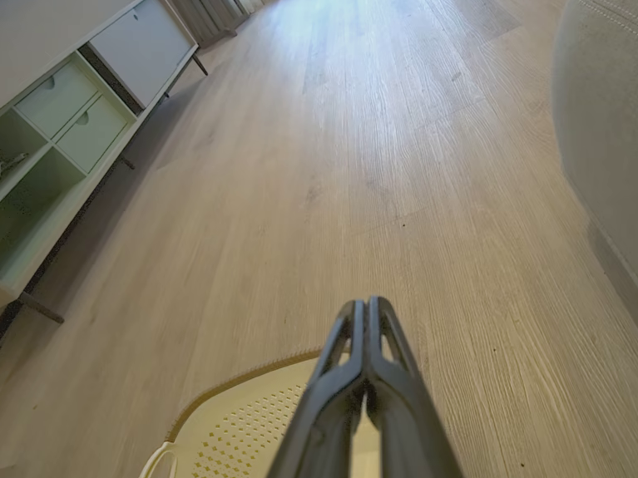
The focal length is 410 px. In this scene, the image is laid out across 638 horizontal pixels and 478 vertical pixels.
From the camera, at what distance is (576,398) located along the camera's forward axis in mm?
446

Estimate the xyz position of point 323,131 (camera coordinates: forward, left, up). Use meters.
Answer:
(1.296, -0.016, 0.330)

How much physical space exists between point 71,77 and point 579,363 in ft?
6.210

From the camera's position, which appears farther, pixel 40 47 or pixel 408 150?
pixel 40 47

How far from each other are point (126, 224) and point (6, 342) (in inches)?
21.19

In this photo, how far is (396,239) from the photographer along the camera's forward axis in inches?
31.17

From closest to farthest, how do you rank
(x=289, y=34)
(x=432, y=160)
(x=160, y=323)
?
(x=432, y=160) < (x=160, y=323) < (x=289, y=34)

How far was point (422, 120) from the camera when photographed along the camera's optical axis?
3.426ft

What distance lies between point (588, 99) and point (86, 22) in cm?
276.2

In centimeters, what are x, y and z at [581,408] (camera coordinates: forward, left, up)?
(43.7, -29.7, -19.3)

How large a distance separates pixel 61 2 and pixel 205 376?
7.844 feet

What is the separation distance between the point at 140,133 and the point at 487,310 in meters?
2.460

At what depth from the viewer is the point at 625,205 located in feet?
1.097

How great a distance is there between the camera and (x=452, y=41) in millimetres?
1280

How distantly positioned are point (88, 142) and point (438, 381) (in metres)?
1.584

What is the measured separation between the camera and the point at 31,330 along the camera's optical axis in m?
1.420

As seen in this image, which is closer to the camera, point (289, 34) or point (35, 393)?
point (35, 393)

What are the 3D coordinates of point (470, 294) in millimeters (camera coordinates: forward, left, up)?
(618, -234, -87)

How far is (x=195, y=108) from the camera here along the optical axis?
7.565 ft

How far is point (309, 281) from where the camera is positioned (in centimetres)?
84.3

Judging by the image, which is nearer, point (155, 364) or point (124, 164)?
point (155, 364)

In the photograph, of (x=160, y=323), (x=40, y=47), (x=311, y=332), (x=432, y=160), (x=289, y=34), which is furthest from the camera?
(x=289, y=34)

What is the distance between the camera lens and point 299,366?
50.2cm
